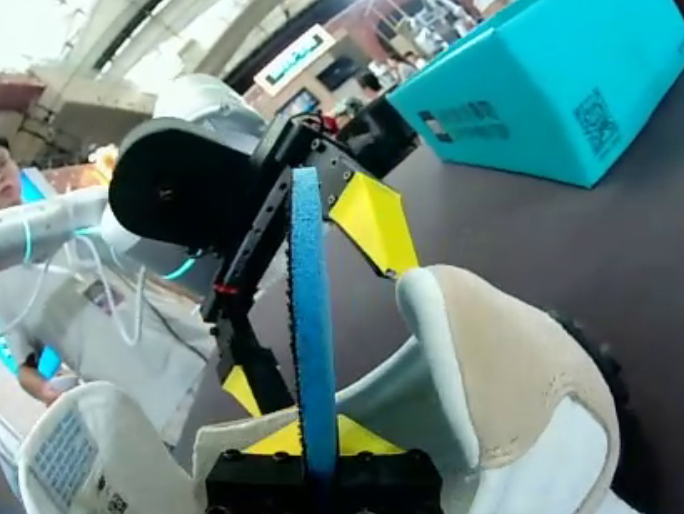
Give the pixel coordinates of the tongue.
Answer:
(94,481)

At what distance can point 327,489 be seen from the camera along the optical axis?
0.074m

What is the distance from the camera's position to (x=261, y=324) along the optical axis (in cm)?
64.1

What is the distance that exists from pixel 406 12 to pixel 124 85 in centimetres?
558.5

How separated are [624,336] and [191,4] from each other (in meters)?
7.242

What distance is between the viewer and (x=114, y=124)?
5.403 metres

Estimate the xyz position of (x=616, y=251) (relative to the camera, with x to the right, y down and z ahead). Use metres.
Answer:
(0.170, -0.008, 0.169)

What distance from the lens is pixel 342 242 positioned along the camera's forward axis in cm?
63.7

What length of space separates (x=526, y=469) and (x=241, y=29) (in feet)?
25.253

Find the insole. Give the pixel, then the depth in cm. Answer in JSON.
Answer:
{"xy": [306, 312], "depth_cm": 7.3}

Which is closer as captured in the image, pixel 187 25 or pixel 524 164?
pixel 524 164

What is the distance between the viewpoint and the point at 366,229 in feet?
0.400

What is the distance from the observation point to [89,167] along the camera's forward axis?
417.1 centimetres

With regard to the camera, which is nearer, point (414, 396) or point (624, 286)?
point (414, 396)

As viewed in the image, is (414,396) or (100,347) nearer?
(414,396)

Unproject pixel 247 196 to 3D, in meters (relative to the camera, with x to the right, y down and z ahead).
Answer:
(-0.052, -0.034, 0.189)

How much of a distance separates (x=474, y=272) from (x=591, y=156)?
14.0 cm

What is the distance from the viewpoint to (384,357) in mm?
280

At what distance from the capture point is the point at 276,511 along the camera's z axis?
62 mm
